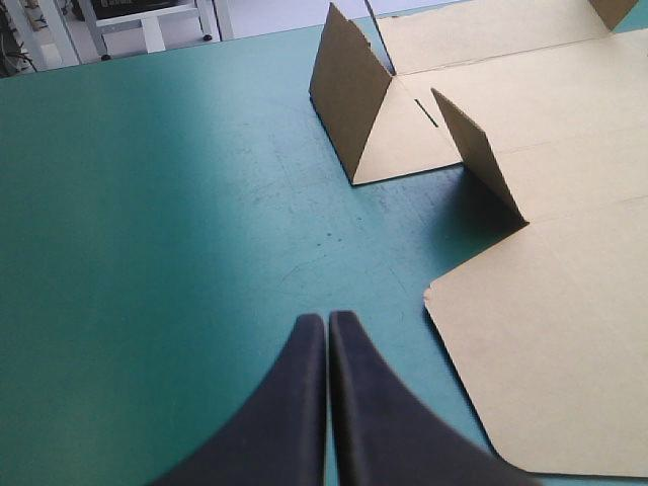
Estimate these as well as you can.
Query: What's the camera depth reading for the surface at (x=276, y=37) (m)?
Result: About 0.714 meters
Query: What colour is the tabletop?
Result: Dark teal green
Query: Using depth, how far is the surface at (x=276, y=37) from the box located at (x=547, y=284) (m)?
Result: About 0.522 meters
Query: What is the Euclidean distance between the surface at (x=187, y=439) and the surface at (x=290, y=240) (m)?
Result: About 0.165 meters
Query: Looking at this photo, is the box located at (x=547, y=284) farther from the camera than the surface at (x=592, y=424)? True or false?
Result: True
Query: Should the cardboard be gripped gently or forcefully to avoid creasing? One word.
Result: Gently
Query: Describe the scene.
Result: An unfolded brown cardboard box lies on a dark teal surface, with some flaps standing up. Two dark, pointed gripper fingers reach in from the bottom edge. Pale metal legs or frames are visible at the top left.
